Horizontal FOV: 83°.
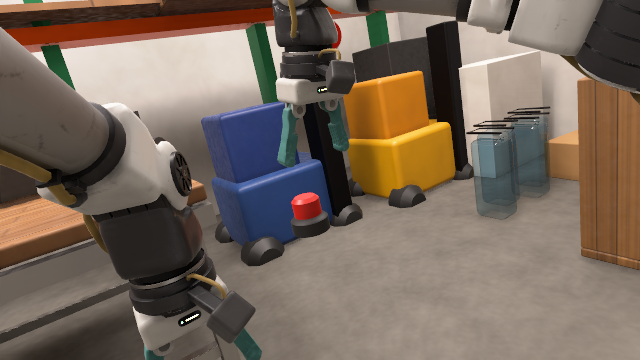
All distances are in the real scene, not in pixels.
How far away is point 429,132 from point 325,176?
3.421 ft

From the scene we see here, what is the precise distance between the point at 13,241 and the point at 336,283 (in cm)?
151.7

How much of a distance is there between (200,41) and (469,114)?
2.684 meters

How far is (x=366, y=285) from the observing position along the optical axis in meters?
2.020

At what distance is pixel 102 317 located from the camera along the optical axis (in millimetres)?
2279

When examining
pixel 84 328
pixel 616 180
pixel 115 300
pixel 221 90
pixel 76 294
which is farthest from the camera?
pixel 221 90

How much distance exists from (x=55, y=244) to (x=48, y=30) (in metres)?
1.929

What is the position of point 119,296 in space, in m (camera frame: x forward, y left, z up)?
(2.512, 1.390, -0.808)

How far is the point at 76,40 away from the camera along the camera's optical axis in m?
2.349

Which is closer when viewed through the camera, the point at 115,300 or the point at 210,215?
the point at 210,215

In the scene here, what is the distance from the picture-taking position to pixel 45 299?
271.5cm

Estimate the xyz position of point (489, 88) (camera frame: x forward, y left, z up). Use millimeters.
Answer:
(3021, -1414, 763)

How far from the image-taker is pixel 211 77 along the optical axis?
372.2 cm

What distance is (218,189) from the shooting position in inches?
114.11

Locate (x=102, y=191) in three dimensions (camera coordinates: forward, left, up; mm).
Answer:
(219, 132, -7)

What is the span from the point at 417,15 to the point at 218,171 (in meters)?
3.425

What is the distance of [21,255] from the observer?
3.207 feet

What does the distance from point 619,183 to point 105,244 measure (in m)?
2.034

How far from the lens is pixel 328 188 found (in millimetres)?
2871

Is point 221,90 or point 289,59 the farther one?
point 221,90

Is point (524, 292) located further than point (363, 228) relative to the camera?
No

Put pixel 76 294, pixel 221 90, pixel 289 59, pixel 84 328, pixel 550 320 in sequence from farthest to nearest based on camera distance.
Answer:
pixel 221 90, pixel 76 294, pixel 84 328, pixel 550 320, pixel 289 59

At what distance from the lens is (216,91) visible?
376.5cm
